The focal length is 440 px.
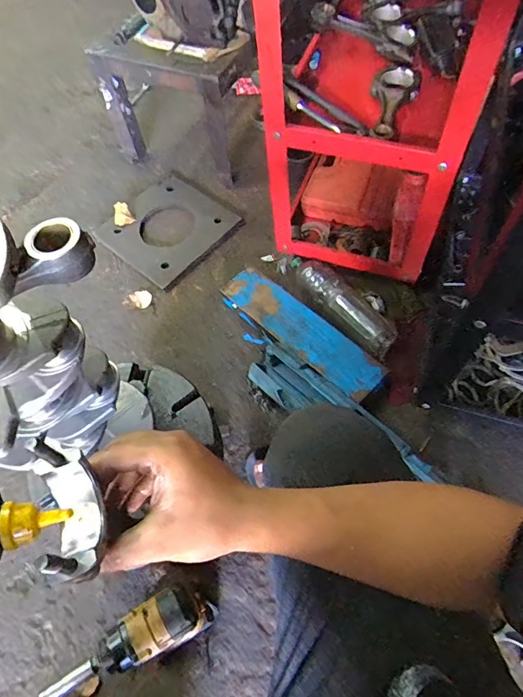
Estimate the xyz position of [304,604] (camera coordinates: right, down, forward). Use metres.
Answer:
(0.038, 0.226, 0.386)

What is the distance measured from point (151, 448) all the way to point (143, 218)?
3.405 ft

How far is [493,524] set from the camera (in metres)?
0.36

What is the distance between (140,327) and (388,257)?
0.60 meters

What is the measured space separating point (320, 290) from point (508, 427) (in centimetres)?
47.4

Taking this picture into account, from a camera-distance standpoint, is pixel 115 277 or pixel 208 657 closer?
pixel 208 657

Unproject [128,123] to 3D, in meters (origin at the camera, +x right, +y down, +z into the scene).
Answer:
(-0.367, -0.624, 1.213)

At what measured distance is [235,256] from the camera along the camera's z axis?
113.8cm

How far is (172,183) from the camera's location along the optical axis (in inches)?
49.68

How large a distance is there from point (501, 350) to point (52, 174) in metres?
1.30

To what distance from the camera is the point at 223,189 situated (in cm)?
127.8

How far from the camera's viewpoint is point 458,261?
1.01 meters

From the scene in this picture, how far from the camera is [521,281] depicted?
64.1cm

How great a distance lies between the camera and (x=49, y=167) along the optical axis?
4.321 ft

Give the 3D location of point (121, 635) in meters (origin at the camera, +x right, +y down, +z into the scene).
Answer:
(-0.181, 0.371, 0.566)

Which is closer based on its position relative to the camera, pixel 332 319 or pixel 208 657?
pixel 208 657

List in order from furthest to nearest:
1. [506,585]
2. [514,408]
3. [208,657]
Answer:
1. [514,408]
2. [208,657]
3. [506,585]

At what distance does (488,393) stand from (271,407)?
17.55 inches

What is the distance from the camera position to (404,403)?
92.3cm

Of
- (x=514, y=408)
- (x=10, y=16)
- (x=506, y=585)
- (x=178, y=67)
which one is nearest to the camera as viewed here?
(x=506, y=585)

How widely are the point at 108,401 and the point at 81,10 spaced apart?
184.3cm

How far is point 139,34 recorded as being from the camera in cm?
104.7
